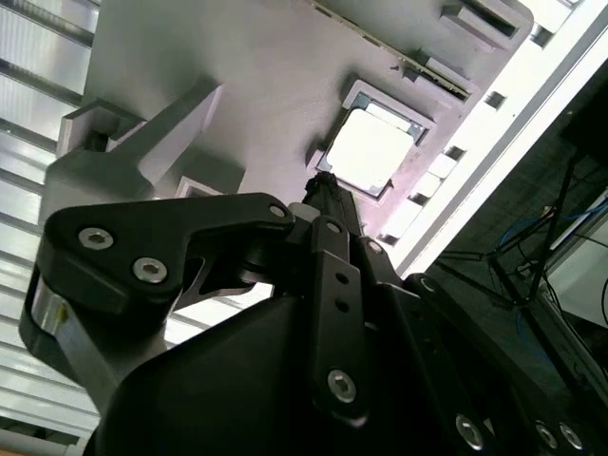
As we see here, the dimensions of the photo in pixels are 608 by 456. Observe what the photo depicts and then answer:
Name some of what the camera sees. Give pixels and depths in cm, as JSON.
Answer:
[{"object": "cpu", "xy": [370, 153], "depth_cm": 23.1}]

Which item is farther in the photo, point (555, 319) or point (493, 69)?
point (555, 319)

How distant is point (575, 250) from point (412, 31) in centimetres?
121.3

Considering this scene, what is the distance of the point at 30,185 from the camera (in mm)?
275

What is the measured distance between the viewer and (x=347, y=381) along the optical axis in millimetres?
67

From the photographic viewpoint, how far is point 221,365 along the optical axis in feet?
0.219

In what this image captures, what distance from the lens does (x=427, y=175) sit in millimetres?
261

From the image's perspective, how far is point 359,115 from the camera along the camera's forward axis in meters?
0.219

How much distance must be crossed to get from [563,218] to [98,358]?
122.4 centimetres

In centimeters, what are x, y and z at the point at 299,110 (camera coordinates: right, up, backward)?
(-0.2, 7.1, -23.4)

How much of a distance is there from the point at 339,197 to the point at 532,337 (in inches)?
67.14

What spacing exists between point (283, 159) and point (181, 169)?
7.0 cm

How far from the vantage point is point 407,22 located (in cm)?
20.6

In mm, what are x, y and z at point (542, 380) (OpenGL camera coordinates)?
(1073, -695, -1662)

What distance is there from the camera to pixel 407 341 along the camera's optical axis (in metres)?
0.085

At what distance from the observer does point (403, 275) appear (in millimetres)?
308

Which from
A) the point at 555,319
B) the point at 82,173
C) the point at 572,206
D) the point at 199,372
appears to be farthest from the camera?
the point at 572,206

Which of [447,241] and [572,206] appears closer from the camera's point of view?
[447,241]
